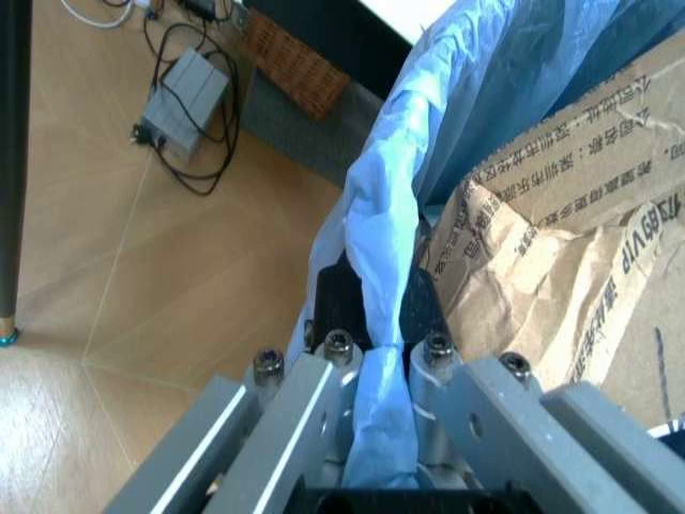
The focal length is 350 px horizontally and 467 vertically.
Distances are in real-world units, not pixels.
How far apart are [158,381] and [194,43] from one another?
74.8 centimetres

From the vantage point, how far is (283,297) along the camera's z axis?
951mm

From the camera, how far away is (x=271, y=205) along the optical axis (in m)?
1.023

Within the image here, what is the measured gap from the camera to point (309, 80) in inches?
39.29

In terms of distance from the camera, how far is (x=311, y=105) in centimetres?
104.7

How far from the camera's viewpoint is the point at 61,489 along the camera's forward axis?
0.608 meters

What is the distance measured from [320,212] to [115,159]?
55.6cm

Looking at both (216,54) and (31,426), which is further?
(216,54)

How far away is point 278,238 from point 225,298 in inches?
8.30

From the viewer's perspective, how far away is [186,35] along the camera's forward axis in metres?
1.034

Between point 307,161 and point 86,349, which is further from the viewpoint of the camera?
point 307,161

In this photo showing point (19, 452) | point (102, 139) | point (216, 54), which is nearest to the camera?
point (19, 452)

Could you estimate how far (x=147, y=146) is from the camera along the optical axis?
878 millimetres

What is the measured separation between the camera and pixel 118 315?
0.731 m

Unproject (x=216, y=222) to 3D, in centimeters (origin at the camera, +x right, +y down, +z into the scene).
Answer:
(-32.4, -7.3, 91.7)

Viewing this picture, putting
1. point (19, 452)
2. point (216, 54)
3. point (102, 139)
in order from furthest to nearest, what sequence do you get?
point (216, 54) > point (102, 139) > point (19, 452)

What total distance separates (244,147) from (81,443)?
0.671 meters

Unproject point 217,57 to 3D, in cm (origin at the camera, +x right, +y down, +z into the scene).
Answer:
(-37.4, -46.5, 106.3)

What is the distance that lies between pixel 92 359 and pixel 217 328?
0.249 m

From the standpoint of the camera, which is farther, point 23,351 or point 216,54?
point 216,54

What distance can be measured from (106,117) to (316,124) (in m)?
0.559

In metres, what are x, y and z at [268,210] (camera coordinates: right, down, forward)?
(-0.207, -0.106, 1.011)

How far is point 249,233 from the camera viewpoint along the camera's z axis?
0.955m
